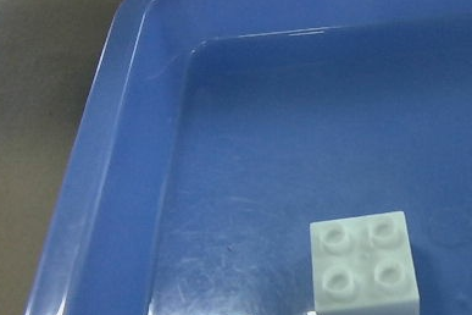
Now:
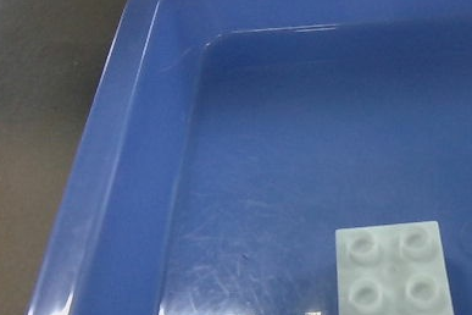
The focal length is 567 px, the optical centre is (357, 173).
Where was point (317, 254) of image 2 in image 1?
[296, 245]
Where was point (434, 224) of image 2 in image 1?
[401, 213]
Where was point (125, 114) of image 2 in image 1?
[114, 119]
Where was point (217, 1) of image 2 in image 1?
[201, 10]
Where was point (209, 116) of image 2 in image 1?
[195, 119]
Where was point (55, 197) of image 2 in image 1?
[52, 198]
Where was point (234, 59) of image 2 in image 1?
[219, 64]
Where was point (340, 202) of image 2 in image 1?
[318, 196]
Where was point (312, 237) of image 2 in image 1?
[292, 229]
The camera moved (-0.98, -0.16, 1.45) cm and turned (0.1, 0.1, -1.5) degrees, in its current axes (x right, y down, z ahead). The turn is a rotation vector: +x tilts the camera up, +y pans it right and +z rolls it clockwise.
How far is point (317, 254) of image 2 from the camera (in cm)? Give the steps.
In image 1: (296, 245)
Lens distortion: small
With the camera's turn undone = (296, 245) rotated by (-0.1, -0.1, 1.5) degrees = (293, 244)
Disparity in x = 293 - 317 = -24 px
Pixels from centre = 293 - 357 = -64 px
Depth = (focal length · move right - pixels from centre · move ahead) / disparity = (567 · (-0.98) - (-64) · 1.45) / (-24) = (-555.66 - (-92.8)) / (-24) = -462.86 / (-24) = 19.3 cm
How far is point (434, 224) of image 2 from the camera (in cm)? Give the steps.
In image 1: (401, 213)
Lens distortion: small
With the camera's turn undone = (401, 213) rotated by (-0.1, -0.1, 1.5) degrees = (399, 215)
Disparity in x = 399 - 434 = -35 px
Pixels from centre = 399 - 357 = 42 px
Depth = (focal length · move right - pixels from centre · move ahead) / disparity = (567 · (-0.98) - 42 · 1.45) / (-35) = (-555.66 - 60.9) / (-35) = -616.56 / (-35) = 17.6 cm
